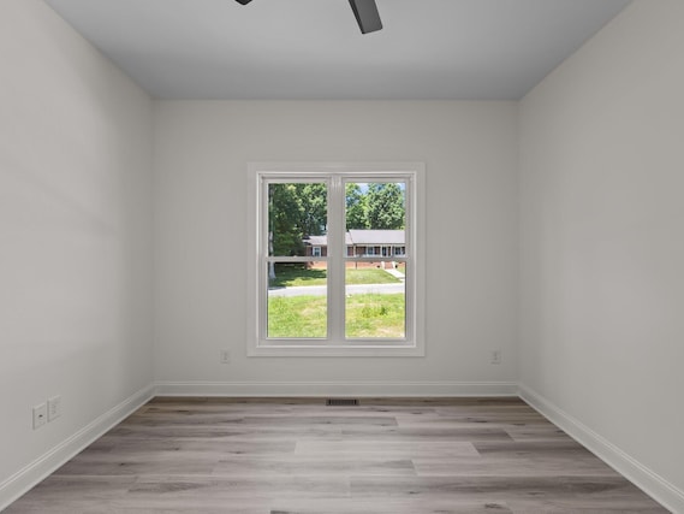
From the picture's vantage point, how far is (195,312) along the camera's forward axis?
13.5 feet

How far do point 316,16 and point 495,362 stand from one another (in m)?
3.07

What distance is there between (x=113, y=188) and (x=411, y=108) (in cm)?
247

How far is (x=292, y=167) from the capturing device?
4.13 meters

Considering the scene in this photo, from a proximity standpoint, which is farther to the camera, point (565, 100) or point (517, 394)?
point (517, 394)

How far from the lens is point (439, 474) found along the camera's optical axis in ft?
8.72

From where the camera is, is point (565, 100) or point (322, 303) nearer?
point (565, 100)

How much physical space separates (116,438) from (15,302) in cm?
128

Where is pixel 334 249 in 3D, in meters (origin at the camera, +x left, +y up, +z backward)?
(0.07, 0.06, -4.30)

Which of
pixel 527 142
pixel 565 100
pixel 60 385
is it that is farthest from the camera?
pixel 527 142

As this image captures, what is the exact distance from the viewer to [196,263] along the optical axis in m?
4.11

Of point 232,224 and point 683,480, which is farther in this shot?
point 232,224

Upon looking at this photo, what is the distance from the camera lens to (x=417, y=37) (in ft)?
9.91

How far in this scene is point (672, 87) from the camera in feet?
7.74

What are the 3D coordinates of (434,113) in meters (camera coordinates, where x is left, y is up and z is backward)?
(-0.79, 1.23, -4.16)

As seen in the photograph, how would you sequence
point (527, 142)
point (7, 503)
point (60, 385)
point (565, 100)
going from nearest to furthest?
point (7, 503)
point (60, 385)
point (565, 100)
point (527, 142)

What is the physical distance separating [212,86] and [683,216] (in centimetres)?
322

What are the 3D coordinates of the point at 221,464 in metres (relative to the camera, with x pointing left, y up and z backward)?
(0.70, -1.20, -2.78)

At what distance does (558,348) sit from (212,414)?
2.60 metres

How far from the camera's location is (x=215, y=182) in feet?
13.5

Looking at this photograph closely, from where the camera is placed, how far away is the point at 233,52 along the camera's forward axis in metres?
3.19

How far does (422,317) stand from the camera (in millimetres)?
4158

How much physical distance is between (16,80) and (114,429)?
229cm
